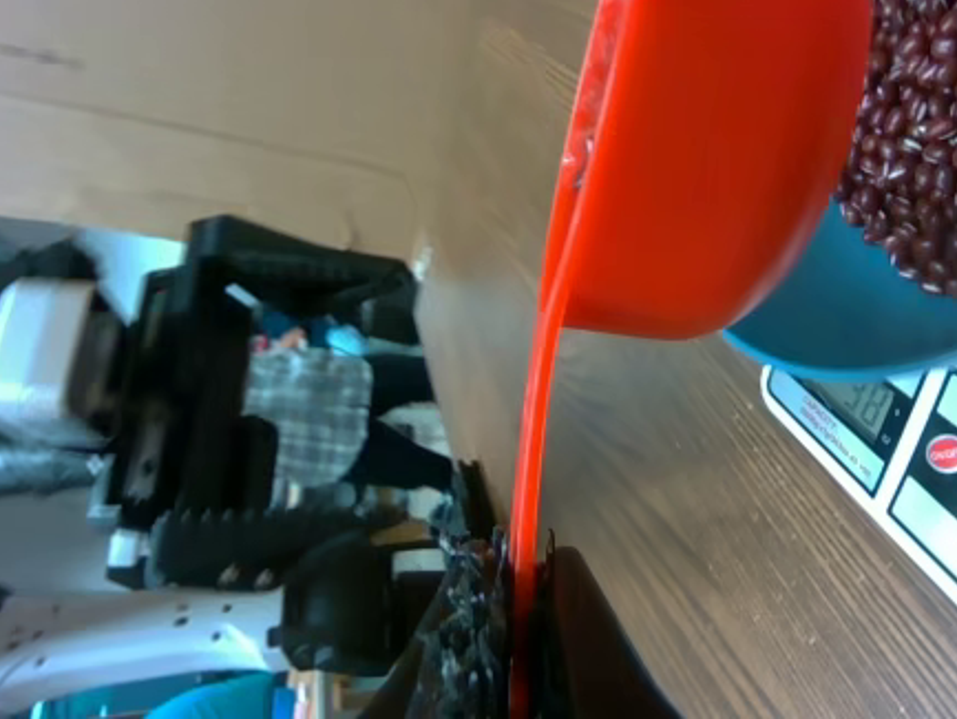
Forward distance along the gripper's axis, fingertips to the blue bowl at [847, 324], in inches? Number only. 3.6
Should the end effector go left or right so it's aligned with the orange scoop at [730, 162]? right
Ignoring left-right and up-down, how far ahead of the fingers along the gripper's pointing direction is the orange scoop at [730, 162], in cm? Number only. 2.2
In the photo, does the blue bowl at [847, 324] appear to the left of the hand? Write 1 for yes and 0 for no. 0
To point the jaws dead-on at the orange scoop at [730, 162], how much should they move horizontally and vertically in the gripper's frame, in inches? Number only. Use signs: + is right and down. [1.0, -2.0]
